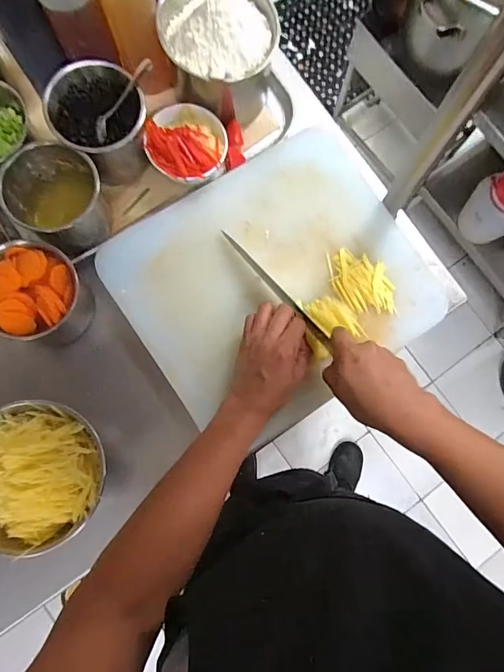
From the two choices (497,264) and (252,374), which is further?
(497,264)

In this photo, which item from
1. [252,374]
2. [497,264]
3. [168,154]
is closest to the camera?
[252,374]

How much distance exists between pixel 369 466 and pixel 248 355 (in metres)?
1.038

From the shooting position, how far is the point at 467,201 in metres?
1.349

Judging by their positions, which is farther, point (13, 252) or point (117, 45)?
point (117, 45)

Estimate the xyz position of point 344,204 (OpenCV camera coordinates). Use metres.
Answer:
(0.136, -0.189, 0.600)

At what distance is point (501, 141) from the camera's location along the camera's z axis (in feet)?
3.585

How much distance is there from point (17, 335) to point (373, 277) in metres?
0.465

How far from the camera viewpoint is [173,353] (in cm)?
54.4

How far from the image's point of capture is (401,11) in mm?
1155

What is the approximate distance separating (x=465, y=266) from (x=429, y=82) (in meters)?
0.633

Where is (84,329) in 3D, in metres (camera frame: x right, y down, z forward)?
(-0.236, -0.007, 0.584)

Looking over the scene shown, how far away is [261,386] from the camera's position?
1.559 feet

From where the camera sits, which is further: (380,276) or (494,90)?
(494,90)

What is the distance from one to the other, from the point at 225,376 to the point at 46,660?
0.344 metres

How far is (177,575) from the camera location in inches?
13.86

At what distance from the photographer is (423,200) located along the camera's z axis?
1.500m

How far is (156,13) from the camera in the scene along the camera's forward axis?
559 mm

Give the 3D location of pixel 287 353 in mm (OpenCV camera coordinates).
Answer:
(41, 21, 465)

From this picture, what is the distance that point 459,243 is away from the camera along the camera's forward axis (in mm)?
1439

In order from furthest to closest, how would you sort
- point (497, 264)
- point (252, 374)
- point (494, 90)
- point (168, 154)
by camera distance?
point (497, 264), point (494, 90), point (168, 154), point (252, 374)

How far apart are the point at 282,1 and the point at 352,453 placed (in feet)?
6.098

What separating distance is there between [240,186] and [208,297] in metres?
0.169
